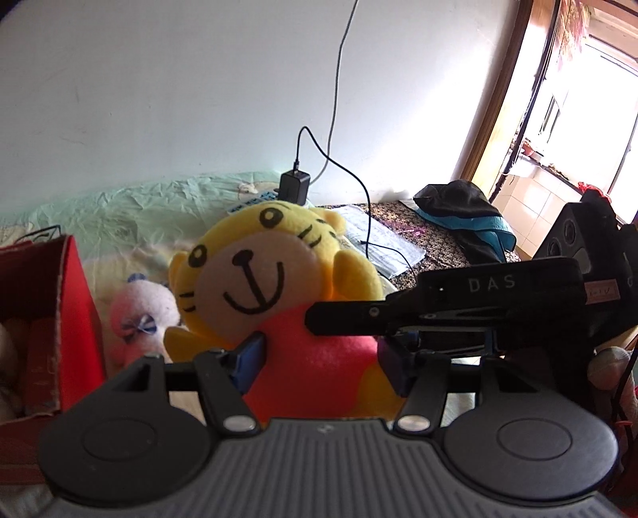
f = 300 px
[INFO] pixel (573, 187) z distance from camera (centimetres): 162.9
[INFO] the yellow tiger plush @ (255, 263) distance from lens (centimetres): 14.9
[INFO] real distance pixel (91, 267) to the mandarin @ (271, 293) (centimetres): Not in this picture
